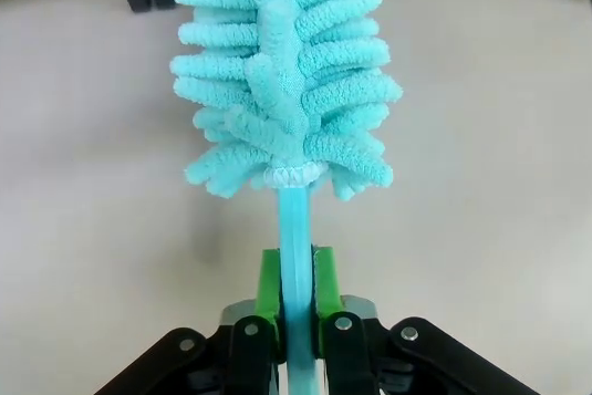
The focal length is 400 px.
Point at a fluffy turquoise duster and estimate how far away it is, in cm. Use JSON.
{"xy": [292, 89], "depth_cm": 10.5}
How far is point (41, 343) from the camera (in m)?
0.208
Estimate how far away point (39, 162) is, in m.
0.204
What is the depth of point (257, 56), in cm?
9.9
